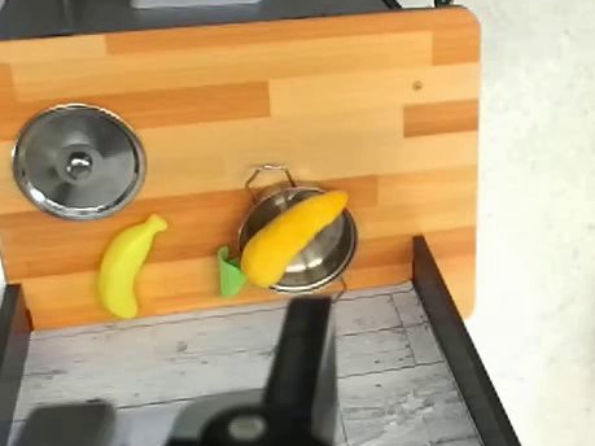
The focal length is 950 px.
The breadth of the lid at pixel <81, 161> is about 9.4 centimetres.
